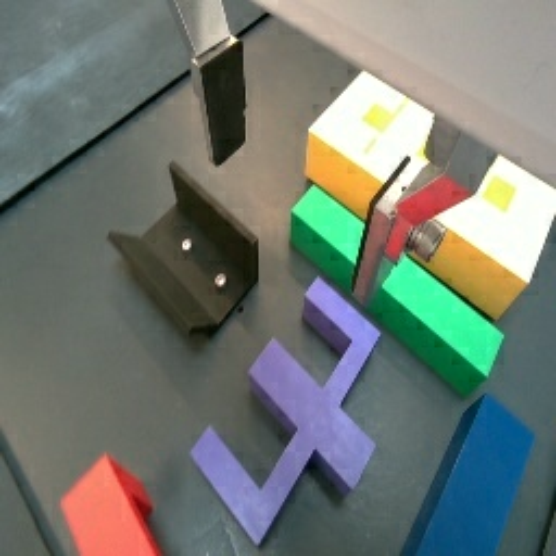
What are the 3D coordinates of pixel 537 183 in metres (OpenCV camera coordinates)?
(0.259, -0.069, 0.327)

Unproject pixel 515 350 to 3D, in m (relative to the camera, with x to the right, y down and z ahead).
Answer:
(0.226, 0.051, 0.310)

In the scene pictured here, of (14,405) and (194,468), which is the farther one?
(14,405)

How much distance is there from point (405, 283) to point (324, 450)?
5.18 inches

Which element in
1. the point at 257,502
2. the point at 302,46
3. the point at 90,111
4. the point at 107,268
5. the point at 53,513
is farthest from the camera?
the point at 302,46

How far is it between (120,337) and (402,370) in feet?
0.852

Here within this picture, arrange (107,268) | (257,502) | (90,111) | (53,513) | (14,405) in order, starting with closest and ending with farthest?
(257,502) < (53,513) < (14,405) < (107,268) < (90,111)

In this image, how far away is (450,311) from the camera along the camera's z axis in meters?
0.286

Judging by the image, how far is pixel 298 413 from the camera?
10.06 inches

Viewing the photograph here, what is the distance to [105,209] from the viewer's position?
38.3 cm

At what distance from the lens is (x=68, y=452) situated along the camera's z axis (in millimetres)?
271

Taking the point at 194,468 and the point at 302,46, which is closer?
the point at 194,468

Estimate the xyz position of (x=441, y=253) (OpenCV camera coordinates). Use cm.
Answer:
(16.3, -1.8, 32.2)

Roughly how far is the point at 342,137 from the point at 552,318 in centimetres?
24.4

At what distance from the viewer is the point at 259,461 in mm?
270

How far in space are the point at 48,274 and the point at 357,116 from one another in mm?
350

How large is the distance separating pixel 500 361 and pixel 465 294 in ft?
0.177

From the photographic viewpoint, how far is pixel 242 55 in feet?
0.534

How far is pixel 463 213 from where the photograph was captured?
311 mm

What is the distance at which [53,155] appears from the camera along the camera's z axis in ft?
1.318

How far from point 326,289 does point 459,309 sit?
4.44 inches

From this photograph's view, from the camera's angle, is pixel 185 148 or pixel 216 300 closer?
pixel 216 300

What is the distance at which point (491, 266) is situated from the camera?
293 mm
